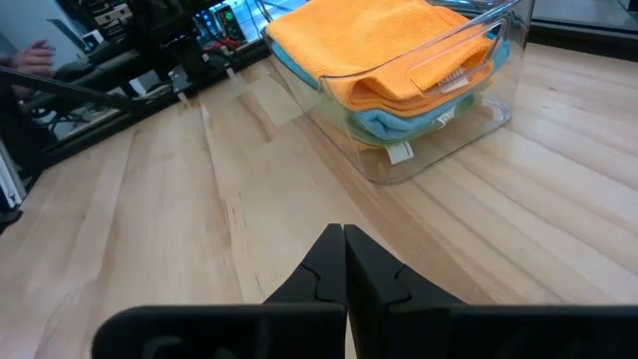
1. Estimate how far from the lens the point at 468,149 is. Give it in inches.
approximately 11.2 in
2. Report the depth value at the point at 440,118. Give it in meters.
approximately 0.271 m
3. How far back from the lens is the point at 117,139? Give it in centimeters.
approximately 64.2 cm
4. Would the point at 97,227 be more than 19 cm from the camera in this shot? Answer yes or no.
yes
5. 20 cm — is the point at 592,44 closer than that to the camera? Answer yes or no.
no
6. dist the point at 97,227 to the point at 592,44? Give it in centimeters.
approximately 59.2 cm
